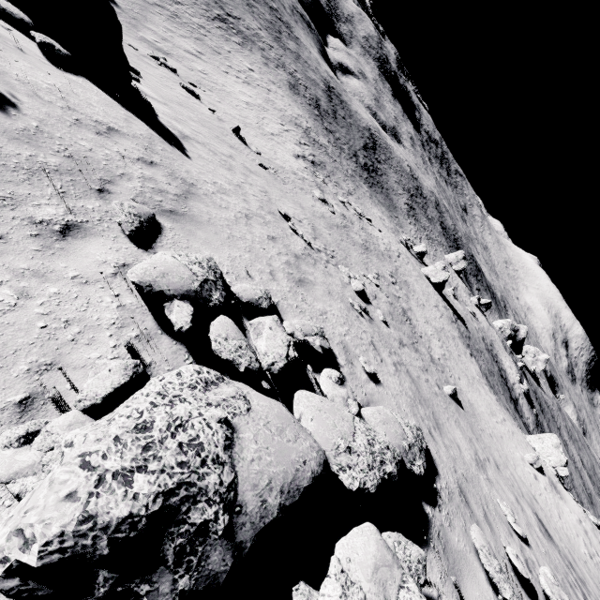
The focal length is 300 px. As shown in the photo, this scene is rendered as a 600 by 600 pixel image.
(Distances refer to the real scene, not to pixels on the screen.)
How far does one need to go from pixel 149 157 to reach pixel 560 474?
2633 centimetres

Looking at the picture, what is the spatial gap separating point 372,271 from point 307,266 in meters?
9.61

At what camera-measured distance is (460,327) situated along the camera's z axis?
1247 inches

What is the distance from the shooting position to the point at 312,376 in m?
6.05

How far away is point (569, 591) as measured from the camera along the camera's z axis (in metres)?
7.48

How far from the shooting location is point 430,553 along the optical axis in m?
4.84

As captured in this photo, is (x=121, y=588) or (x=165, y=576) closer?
(x=121, y=588)

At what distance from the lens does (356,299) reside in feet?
41.7

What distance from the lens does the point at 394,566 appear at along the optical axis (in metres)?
3.45

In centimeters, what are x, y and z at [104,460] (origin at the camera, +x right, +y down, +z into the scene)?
(-152, 125, 233)

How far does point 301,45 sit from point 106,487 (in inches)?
3179

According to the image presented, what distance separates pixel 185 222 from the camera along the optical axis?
6.77 meters

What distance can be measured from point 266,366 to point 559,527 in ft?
47.8

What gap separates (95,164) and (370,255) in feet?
61.2

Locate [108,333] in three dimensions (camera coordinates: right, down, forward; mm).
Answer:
(-2390, 415, 3740)

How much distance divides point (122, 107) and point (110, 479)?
10432mm

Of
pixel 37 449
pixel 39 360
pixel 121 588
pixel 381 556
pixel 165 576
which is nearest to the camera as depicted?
pixel 121 588

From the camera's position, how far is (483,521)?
675 centimetres

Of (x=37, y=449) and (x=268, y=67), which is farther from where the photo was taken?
(x=268, y=67)

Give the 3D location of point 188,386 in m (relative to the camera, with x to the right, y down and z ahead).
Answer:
(-1.25, 0.98, 3.38)

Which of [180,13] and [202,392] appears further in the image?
[180,13]

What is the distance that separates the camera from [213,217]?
26.2 feet

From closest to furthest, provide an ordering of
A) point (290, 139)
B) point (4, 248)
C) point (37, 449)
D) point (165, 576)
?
point (165, 576), point (37, 449), point (4, 248), point (290, 139)
